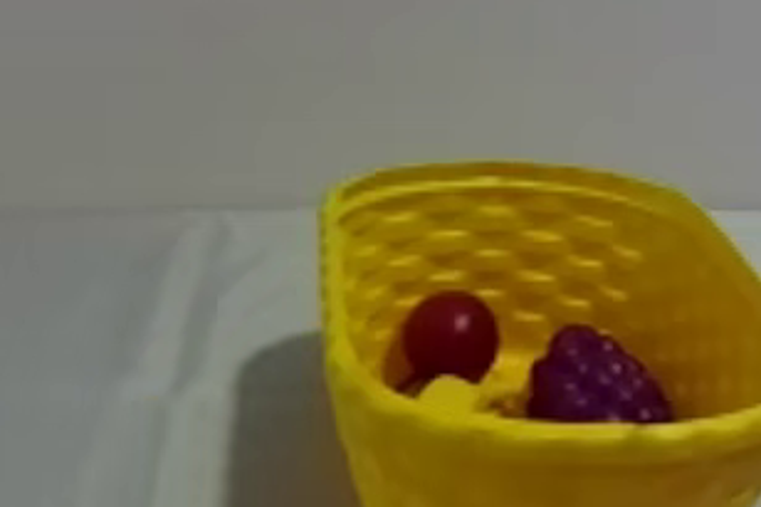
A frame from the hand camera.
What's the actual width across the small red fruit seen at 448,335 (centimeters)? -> 4.6 cm
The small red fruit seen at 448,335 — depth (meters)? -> 0.464 m
